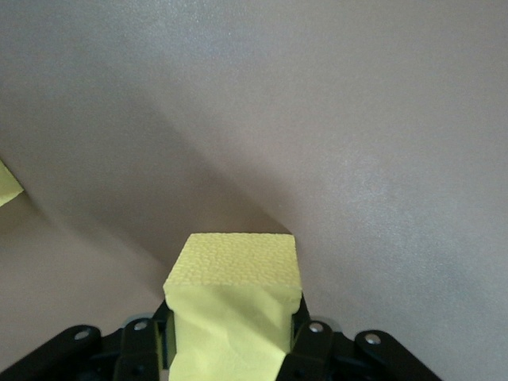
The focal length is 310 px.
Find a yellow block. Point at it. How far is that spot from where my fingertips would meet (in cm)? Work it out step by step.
Where the fingertips would meet: pixel (237, 310), depth: about 16.4 cm
Yellow block: pixel (233, 285), depth: about 12.2 cm
Ahead = object depth - fingertip depth = 12.2 - 16.4 = -4.2 cm
Right of the fingertips: about 0.1 cm
Down from the fingertips: about -2.6 cm
Straight-line distance = sqrt(ahead^2 + right^2 + down^2) = sqrt((-4.2)^2 + 0.1^2 + (-2.6)^2) = 4.9 cm
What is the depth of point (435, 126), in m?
0.161
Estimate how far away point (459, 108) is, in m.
0.159
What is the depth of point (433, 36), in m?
0.151
